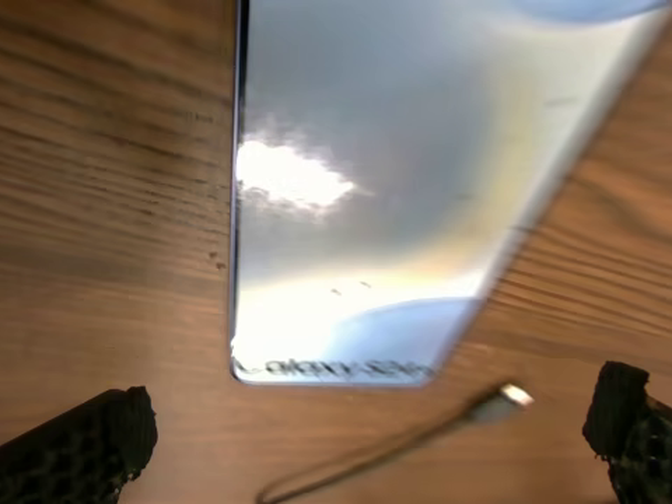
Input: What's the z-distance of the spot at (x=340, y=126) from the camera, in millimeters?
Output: 101
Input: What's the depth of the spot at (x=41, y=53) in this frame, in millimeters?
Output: 86
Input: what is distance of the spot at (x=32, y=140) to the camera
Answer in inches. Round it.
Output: 4
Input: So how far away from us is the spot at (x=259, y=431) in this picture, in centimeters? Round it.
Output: 22
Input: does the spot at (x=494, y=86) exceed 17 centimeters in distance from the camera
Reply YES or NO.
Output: NO
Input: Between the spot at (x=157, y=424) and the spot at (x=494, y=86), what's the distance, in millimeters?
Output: 191
